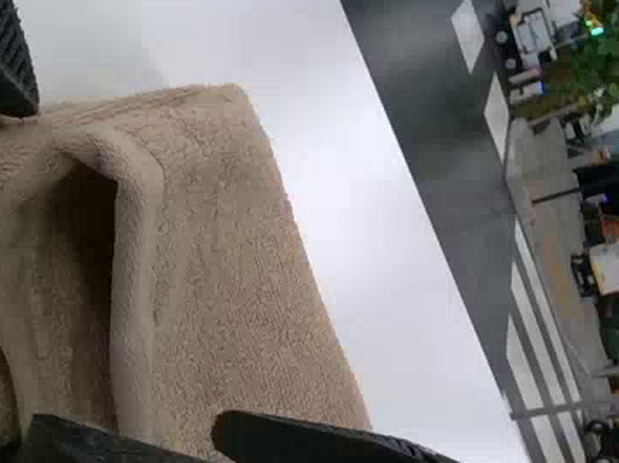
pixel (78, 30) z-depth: 0.28 meters.
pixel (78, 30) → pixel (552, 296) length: 7.43 meters.
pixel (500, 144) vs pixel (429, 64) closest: Pixel (429, 64).
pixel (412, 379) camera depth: 0.49 meters.
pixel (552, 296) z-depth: 7.17 meters.
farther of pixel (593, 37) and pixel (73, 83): Pixel (593, 37).
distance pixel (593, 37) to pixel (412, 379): 9.54 meters.
